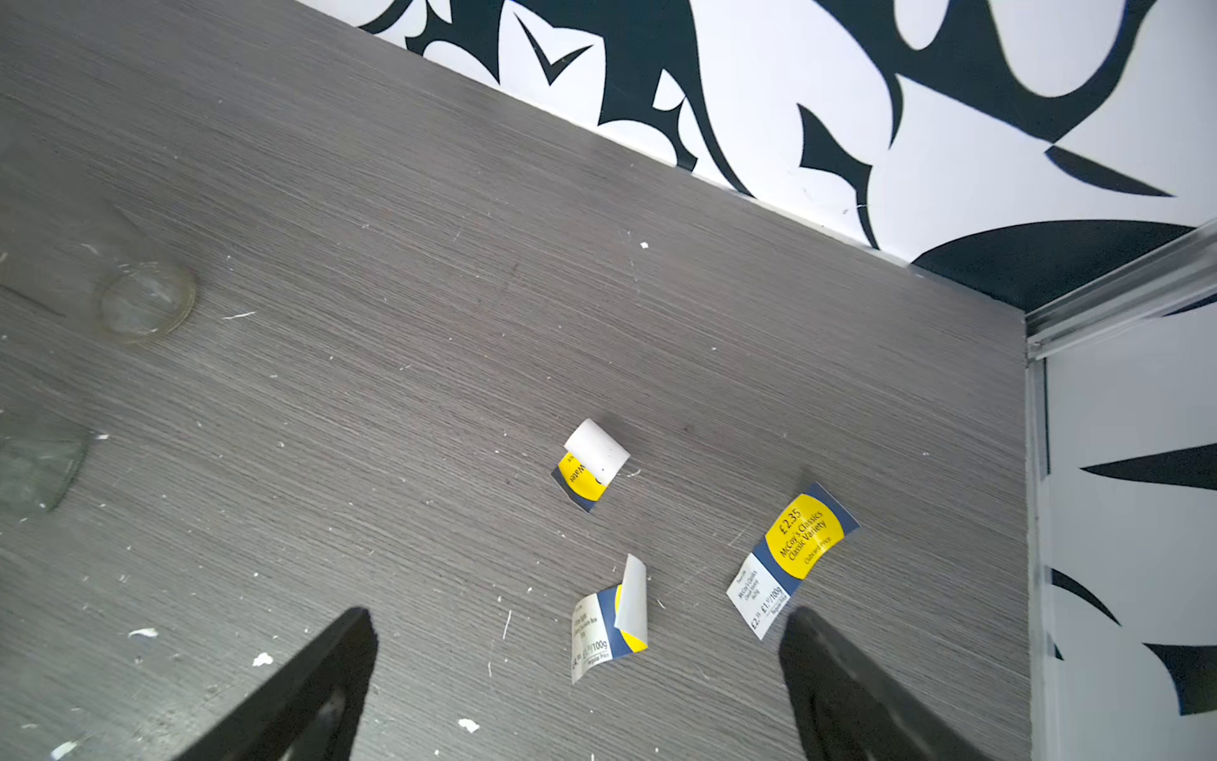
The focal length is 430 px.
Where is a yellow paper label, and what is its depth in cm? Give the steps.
Position in the image: (805, 529)
Opposite edges: (777, 562), (828, 508)
Span in pixels = √((828 − 777)² + (562 − 508)²) = 74 px
Actual span ≈ 5.5 cm
Depth = focal length × actual span / span in pixels = 430 × 5.5 / 74 = 32.0 cm
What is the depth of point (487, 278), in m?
0.387
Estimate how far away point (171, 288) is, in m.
0.352
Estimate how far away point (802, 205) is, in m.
0.469
